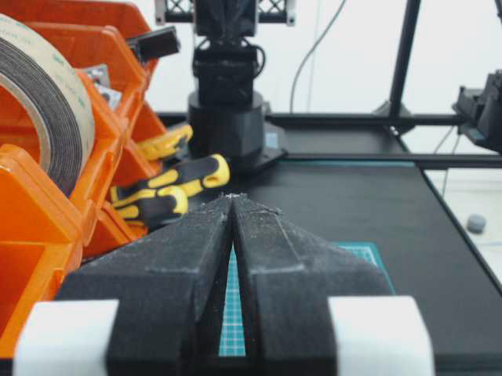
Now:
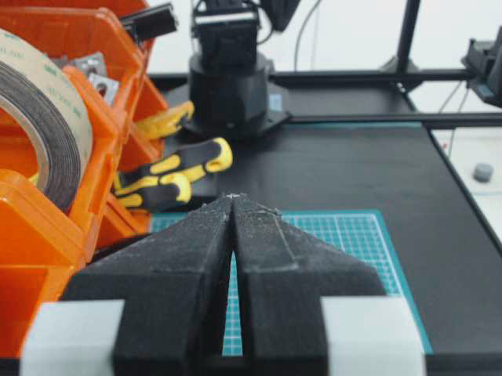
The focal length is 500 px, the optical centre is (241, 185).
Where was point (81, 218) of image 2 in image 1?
[81, 204]
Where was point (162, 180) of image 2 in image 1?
[160, 192]
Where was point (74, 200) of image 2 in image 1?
[74, 187]
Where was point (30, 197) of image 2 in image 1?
[33, 172]
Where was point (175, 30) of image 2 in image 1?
[177, 52]
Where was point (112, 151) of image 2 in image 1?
[113, 151]
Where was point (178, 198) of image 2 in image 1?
[175, 210]
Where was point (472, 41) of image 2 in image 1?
[462, 88]
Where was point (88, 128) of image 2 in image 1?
[91, 120]
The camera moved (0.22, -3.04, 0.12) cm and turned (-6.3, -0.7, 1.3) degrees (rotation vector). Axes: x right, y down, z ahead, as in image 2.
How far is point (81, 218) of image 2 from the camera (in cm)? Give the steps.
Match in image 1: (81, 204)
Lens distortion: small
Corrected for the turn = (81, 204) rotated by (6.3, 0.7, -1.3) degrees = (87, 153)
Parallax in y = 153 - 218 = -65 px
Pixels from centre = 153 - 185 = -32 px
Depth = (focal length × move down - pixels from centre × move ahead) / parallax = (500 × (-3.04) - (-32) × 0.12) / (-65) = (-1520 - (-3.84)) / (-65) = -1516.16 / (-65) = 23.3 cm
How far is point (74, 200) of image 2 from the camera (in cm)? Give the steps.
Match in image 1: (74, 187)
Lens distortion: small
Corrected for the turn = (74, 187) rotated by (6.3, 0.7, -1.3) degrees = (79, 136)
Parallax in y = 136 - 200 = -64 px
Pixels from centre = 136 - 185 = -49 px
Depth = (focal length × move down - pixels from centre × move ahead) / parallax = (500 × (-3.04) - (-49) × 0.12) / (-64) = (-1520 - (-5.88)) / (-64) = -1514.12 / (-64) = 23.7 cm
